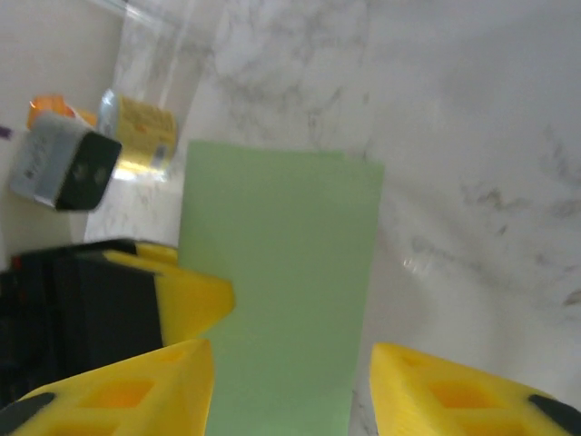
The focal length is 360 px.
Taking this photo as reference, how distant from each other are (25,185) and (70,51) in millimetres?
632

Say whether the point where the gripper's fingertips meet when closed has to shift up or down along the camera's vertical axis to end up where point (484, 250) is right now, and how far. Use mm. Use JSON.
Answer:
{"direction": "up", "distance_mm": 25}

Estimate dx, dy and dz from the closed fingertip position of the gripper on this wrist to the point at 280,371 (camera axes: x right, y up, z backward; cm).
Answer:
(-0.5, -3.7, -8.0)

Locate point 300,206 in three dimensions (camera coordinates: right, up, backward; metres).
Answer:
(0.005, 0.007, -0.169)

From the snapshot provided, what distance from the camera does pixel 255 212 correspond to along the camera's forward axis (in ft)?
0.564

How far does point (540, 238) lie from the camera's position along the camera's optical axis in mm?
118

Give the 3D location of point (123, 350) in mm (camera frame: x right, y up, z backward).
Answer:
(-70, -54, -149)

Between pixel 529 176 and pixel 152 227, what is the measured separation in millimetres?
352

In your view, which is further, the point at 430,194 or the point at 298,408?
the point at 298,408

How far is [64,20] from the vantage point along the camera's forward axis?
637mm

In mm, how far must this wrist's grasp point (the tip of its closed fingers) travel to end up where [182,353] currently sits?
29

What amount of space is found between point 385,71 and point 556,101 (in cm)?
7.9

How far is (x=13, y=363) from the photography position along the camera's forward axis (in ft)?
0.461

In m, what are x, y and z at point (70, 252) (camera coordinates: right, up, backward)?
(-0.106, -0.015, -0.171)

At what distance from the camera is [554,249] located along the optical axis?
0.115 metres

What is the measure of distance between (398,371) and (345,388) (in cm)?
10.6

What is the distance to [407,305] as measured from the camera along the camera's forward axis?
0.494ft

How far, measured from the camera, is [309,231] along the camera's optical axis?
168 mm

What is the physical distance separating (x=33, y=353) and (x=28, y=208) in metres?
0.068

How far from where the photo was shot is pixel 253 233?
0.563 feet

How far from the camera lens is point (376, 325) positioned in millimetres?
160

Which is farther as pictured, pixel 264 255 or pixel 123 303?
pixel 264 255

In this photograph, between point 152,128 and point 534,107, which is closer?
point 534,107

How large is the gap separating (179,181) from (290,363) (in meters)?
0.236

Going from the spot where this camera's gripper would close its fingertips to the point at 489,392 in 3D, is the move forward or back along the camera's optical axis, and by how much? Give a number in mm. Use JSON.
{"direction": "back", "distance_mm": 28}

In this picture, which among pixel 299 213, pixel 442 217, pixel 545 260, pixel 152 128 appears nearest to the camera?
pixel 545 260

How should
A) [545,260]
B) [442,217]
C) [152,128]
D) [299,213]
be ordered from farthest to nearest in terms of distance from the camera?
[152,128] > [299,213] > [442,217] > [545,260]
